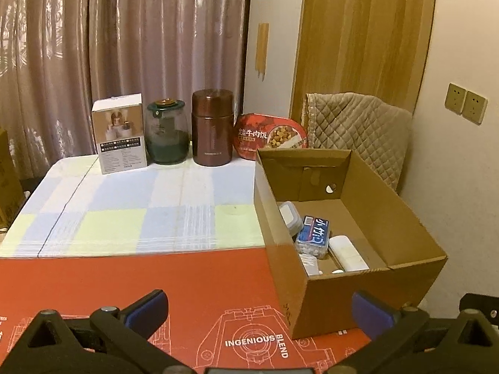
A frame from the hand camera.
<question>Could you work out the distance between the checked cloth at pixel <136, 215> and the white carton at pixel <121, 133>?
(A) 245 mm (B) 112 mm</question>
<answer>(A) 245 mm</answer>
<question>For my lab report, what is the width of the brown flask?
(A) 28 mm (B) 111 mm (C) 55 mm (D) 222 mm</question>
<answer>(B) 111 mm</answer>
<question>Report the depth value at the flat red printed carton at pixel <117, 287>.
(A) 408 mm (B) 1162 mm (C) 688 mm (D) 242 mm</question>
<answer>(A) 408 mm</answer>
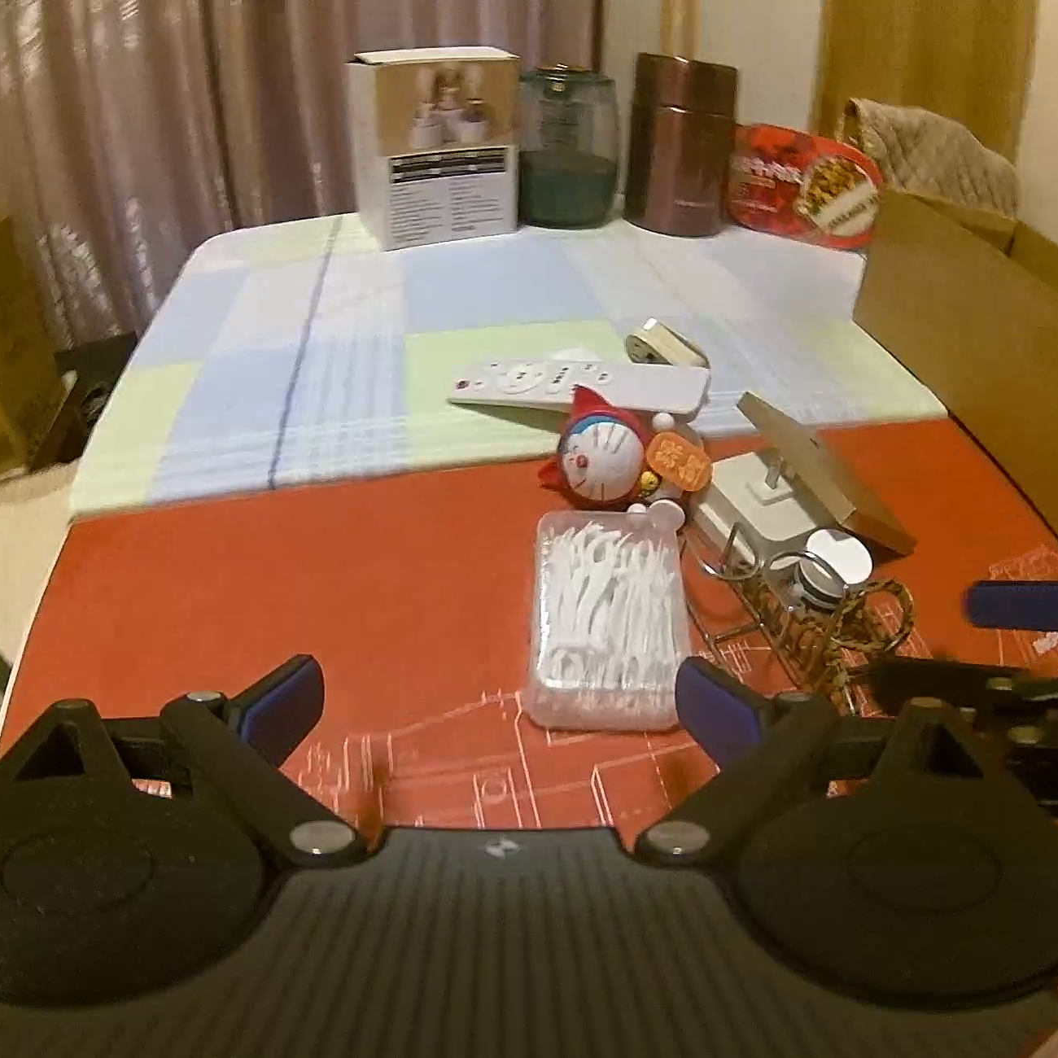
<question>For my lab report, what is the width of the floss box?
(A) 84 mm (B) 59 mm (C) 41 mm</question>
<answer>(B) 59 mm</answer>
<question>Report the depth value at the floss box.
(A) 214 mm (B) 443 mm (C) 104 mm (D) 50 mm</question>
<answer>(A) 214 mm</answer>
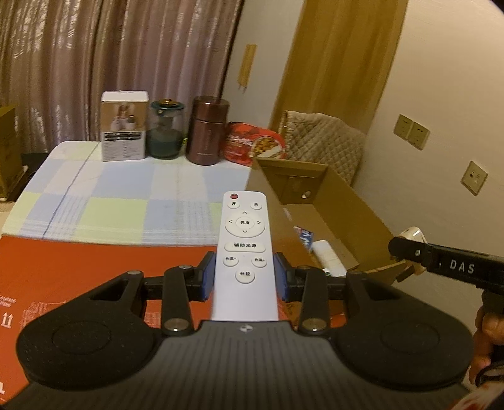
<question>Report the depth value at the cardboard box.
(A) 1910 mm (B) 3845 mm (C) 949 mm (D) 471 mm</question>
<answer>(D) 471 mm</answer>
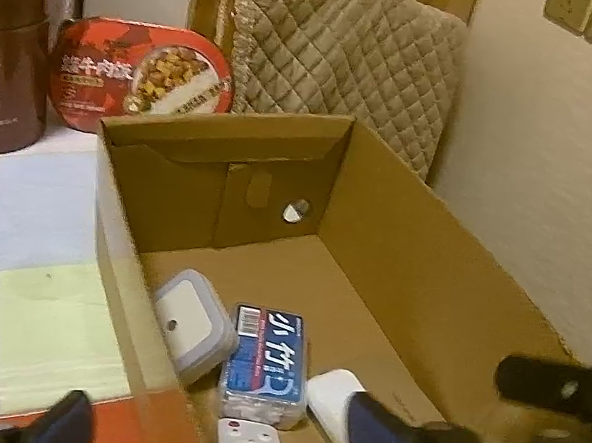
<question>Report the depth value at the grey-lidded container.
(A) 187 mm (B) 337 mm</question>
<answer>(B) 337 mm</answer>
